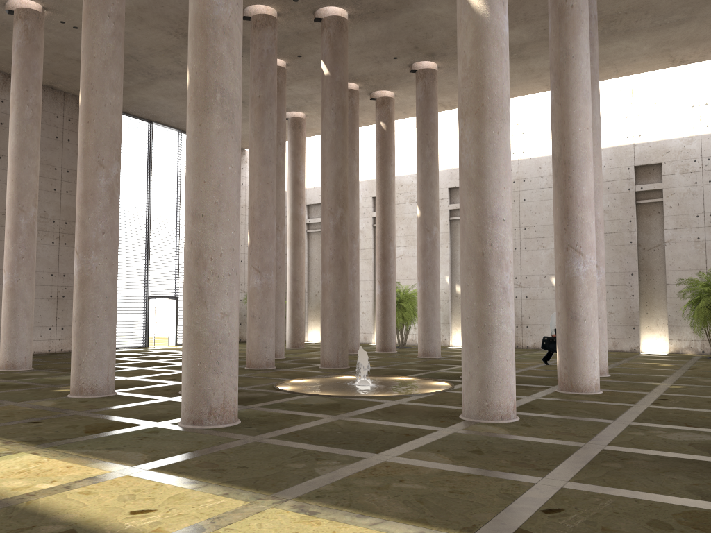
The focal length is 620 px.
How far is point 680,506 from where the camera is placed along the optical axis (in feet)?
16.7

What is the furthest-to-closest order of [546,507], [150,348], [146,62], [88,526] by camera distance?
[150,348] > [146,62] > [546,507] > [88,526]

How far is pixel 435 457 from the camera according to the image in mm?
6785

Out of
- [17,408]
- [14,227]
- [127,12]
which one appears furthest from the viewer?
[127,12]

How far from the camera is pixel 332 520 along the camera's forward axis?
15.6 feet

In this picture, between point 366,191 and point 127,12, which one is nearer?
point 127,12

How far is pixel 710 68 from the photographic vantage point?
23.4 m

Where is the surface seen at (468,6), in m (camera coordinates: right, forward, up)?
(1.74, 9.50, 4.01)

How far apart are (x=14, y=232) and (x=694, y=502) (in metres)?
17.4

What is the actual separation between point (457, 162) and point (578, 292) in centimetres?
1731

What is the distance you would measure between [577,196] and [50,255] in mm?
20248

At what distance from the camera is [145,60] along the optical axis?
21.8 m

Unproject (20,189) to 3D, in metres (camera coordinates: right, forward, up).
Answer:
(-9.38, 17.25, 2.15)

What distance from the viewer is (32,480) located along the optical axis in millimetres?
5884

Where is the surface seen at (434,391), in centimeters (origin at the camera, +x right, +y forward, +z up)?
(160, 1248, -253)

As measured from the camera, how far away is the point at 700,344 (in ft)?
74.9

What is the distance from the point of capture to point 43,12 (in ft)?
59.1

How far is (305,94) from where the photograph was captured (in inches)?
996

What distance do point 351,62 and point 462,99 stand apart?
13.5 m

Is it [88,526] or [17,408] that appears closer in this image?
[88,526]

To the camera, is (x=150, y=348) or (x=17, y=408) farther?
(x=150, y=348)

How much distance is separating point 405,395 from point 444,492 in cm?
624

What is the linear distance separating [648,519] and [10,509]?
510 centimetres
